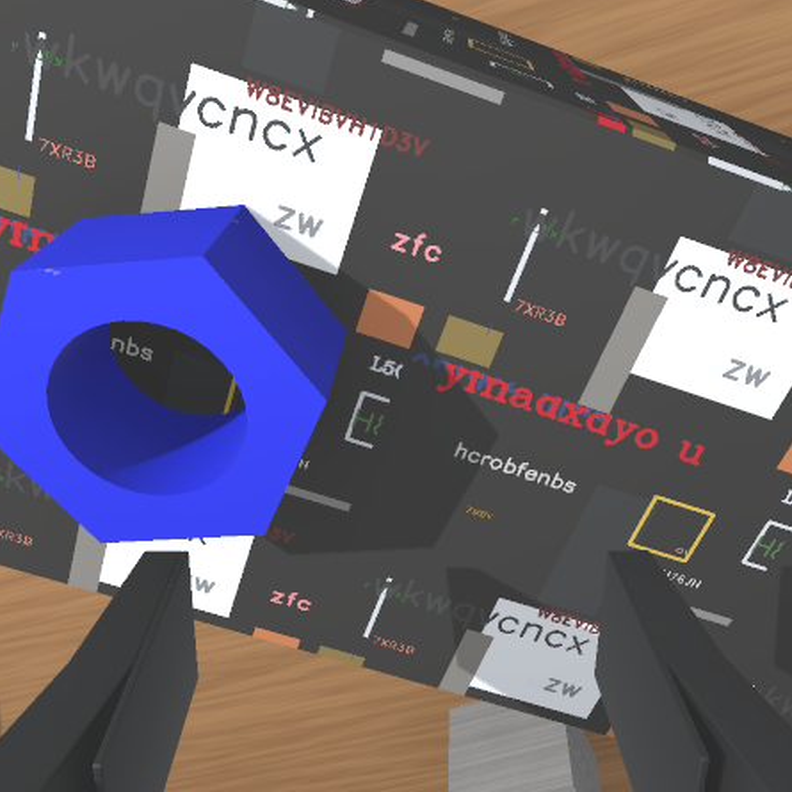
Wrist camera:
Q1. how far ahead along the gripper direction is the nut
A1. 2.3 cm

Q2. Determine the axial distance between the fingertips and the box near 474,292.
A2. 2.7 cm

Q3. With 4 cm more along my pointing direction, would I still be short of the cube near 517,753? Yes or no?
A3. yes

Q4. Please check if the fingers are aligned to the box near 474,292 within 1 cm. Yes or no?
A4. no

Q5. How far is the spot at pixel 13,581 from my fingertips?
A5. 18.0 cm

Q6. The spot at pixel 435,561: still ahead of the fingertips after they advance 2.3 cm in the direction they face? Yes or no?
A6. yes

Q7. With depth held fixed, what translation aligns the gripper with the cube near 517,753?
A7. 3.2 cm to the right; 11.4 cm down

